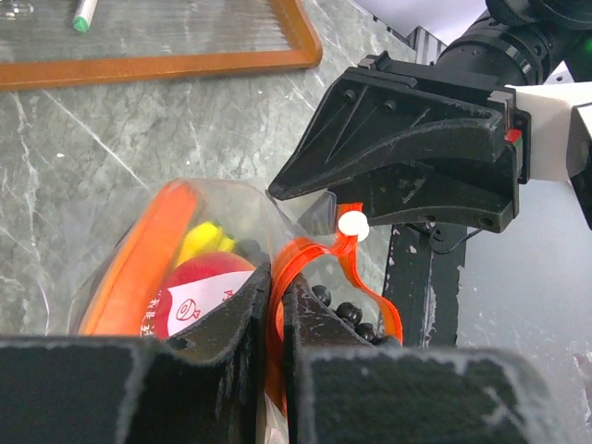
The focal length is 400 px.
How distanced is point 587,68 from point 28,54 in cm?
42.6

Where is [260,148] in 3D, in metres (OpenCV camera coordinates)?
(-0.039, -0.080, 0.437)

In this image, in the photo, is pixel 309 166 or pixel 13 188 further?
pixel 13 188

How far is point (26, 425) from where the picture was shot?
30 mm

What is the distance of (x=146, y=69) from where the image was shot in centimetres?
37.5

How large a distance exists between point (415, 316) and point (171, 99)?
35.8cm

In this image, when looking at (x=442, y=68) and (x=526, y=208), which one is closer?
(x=442, y=68)

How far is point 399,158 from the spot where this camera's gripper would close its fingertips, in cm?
9.1

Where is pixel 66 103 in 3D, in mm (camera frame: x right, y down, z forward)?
(-203, -105, 351)

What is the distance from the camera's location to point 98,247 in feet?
1.067

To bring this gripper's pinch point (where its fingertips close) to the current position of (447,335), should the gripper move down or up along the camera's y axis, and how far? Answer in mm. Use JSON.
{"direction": "down", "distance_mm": 117}

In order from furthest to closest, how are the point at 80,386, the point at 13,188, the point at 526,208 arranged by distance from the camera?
the point at 526,208 → the point at 13,188 → the point at 80,386

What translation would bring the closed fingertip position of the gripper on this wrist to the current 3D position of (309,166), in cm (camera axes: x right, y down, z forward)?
(1.4, -4.9, 7.3)

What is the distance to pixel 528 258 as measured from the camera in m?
0.611

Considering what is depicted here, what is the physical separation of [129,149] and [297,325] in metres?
0.329

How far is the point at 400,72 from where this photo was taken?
0.214 metres

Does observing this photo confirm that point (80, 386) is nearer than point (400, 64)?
Yes

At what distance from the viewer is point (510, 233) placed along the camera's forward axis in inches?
23.90

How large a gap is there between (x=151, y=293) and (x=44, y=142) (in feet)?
0.707

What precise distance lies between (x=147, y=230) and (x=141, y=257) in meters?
0.018

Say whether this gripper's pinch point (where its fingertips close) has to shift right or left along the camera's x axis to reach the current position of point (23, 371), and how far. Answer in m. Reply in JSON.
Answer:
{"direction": "left", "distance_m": 0.017}

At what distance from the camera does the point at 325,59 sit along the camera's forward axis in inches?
21.18

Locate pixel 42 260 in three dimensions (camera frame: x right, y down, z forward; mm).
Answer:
(-194, 29, 302)

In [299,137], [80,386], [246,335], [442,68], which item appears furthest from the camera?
[299,137]

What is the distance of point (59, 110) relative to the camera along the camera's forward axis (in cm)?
34.6

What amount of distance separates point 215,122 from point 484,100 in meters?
0.294

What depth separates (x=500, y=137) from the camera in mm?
173
